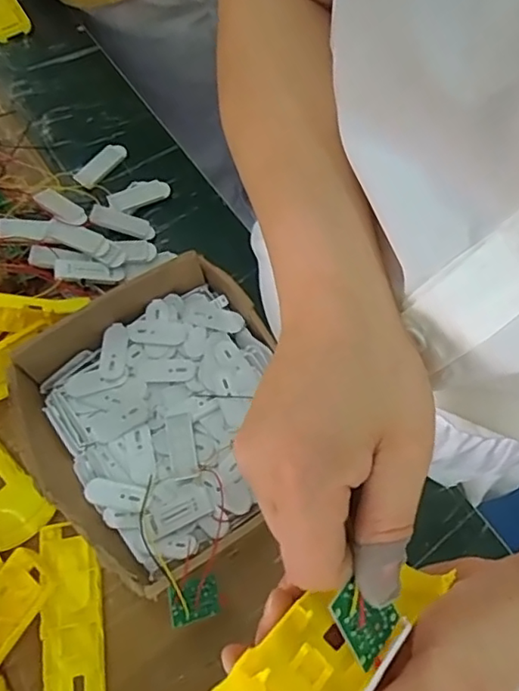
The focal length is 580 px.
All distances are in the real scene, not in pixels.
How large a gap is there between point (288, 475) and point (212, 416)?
28.6 centimetres

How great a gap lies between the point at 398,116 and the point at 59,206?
43.4cm

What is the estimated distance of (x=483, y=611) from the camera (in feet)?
0.73

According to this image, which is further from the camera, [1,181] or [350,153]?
[1,181]

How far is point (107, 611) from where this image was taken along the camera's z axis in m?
0.46

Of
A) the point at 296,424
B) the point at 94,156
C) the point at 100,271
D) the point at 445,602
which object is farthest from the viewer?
the point at 94,156

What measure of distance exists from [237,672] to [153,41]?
27.22 inches

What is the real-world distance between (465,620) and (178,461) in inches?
11.12

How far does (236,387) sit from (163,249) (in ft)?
0.56

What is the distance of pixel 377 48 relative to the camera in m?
0.20

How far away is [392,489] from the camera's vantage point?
0.20m

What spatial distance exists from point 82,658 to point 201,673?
88 millimetres

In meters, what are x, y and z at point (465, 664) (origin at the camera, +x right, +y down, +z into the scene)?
(0.075, 0.115, 0.208)

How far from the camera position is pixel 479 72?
6.71 inches

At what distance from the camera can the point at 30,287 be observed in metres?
0.54

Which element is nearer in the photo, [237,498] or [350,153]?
[350,153]

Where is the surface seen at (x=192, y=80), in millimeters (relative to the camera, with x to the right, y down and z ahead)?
(-87, -353, 763)

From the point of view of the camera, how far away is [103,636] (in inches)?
17.53

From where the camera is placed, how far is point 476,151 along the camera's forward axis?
18.5cm

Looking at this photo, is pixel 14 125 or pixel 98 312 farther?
pixel 14 125

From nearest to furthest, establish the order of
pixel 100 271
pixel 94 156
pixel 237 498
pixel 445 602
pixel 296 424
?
pixel 296 424, pixel 445 602, pixel 237 498, pixel 100 271, pixel 94 156

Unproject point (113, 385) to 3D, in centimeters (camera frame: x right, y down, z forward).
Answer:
(-11.6, 3.2, 48.4)

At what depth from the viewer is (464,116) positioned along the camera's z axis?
0.18 meters
